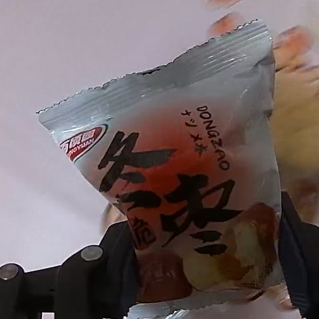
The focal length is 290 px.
real distance the silver snack packet located at (175, 137) to pixel (151, 287)	5.7 centimeters
the pink table located at (0, 66) depth from viewpoint	24.5 centimeters
the silver snack packet located at (175, 137) distance to camera	8.6 centimeters
pixel (90, 197) range from camera	23.4 centimeters
